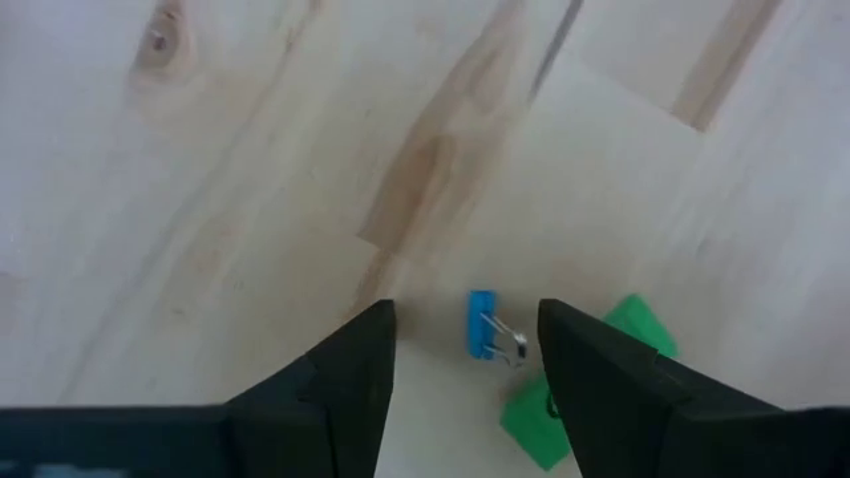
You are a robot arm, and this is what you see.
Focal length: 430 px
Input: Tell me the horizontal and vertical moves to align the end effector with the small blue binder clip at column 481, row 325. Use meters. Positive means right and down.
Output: [+0.003, +0.000]
